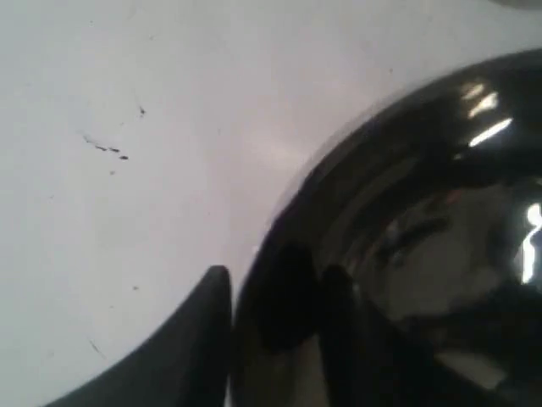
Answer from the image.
Checking: how far is the surface at x=190, y=132 from the surface at x=457, y=174?
A. 0.086 metres
B. 0.048 metres

A

Report the point-to-point distance between the surface at x=496, y=333 and the surface at x=216, y=301.
A. 0.090 metres
B. 0.135 metres

A

Is the surface at x=216, y=301 at a shallower depth than the surface at x=507, y=292?
A. No
B. Yes

B

In this picture, how far from the camera is the surface at x=496, y=333?
A. 0.447 metres
B. 0.128 metres
C. 0.240 metres
D. 0.069 metres

B

Of the surface at x=36, y=303 and the surface at x=457, y=174, which sits deeper in the scene?
A. the surface at x=36, y=303
B. the surface at x=457, y=174

A

